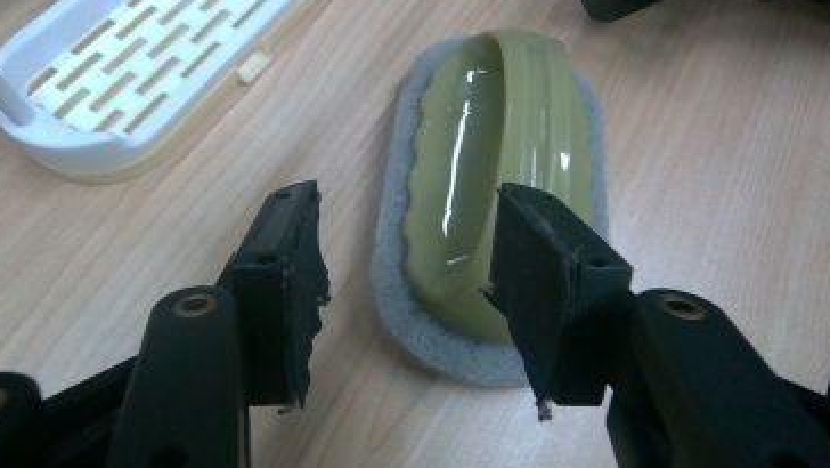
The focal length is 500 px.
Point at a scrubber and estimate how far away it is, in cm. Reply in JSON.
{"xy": [498, 108], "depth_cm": 16.4}
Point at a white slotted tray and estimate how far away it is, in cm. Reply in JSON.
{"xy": [149, 42], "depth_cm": 20.5}
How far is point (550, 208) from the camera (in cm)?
9.3
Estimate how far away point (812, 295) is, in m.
0.185
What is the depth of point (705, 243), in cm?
19.2
